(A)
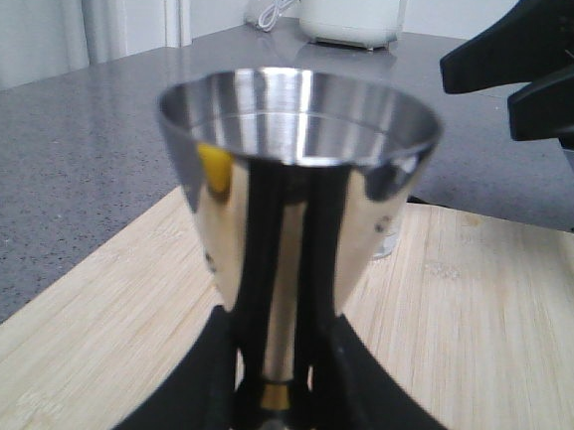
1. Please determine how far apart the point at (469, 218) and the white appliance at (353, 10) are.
707 mm
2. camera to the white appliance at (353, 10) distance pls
933 mm
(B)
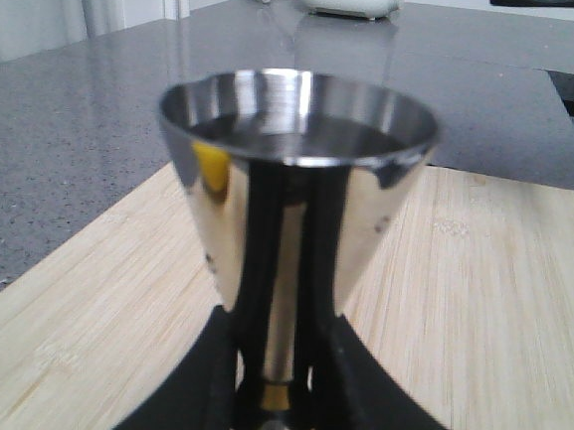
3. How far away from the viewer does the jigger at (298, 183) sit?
63 mm
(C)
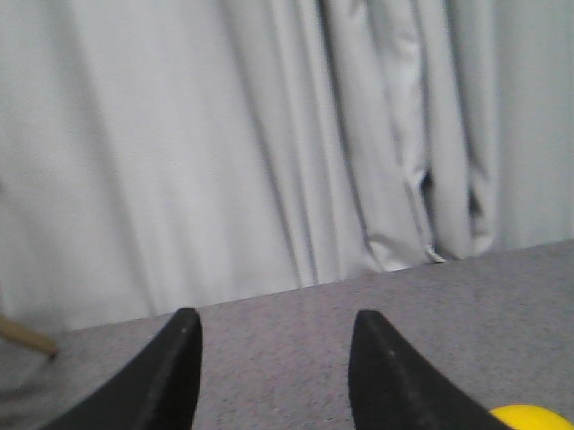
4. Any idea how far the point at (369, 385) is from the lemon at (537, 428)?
270 mm
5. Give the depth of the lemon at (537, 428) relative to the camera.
312 mm
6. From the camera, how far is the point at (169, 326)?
100 mm
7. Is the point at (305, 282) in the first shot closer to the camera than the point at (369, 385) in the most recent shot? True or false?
true
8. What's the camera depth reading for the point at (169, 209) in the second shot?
282 mm
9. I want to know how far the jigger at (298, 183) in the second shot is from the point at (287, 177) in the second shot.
2 mm
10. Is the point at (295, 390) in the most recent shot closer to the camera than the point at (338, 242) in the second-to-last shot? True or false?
false
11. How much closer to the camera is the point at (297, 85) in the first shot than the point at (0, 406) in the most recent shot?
405 mm
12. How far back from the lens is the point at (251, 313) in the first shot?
84 mm
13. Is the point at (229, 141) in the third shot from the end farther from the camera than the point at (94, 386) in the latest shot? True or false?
false
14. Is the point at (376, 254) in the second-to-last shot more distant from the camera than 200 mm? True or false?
true
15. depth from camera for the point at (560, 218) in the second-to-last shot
306 mm
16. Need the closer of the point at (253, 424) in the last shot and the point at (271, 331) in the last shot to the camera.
the point at (253, 424) in the last shot
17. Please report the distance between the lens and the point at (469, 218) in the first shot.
346 mm
